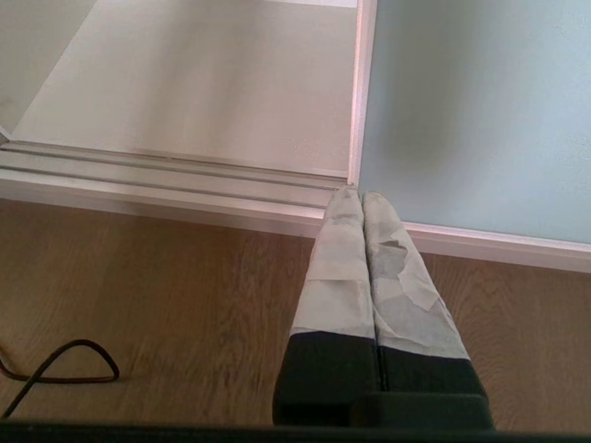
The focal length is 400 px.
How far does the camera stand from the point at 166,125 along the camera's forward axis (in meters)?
0.791

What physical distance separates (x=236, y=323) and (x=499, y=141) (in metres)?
0.491

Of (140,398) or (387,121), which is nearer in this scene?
(387,121)

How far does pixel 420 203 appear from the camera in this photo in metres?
0.593

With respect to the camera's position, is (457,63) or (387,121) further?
(387,121)

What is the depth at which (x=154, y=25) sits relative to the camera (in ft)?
2.993

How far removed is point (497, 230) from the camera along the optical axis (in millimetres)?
627

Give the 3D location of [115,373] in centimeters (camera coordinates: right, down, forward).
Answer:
(-29.0, 24.7, 66.1)

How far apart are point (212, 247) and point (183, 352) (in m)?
0.190

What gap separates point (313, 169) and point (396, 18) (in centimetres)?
40.1

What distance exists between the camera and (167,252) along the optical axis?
0.750 meters

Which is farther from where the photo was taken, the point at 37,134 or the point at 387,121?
the point at 37,134

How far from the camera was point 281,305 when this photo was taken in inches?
27.21

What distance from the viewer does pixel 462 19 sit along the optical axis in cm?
32.6

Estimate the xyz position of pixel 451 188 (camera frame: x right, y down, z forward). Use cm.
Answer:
(22.1, -4.6, 54.3)

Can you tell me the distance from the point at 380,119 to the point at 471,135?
0.351 ft

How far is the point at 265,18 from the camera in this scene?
0.899 m

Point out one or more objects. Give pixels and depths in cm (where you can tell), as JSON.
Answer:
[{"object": "black cable", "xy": [49, 363]}, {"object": "silver floor track", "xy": [159, 178], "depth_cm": 74.3}, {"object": "frosted teal sliding wardrobe door", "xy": [542, 116], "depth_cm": 40.3}]
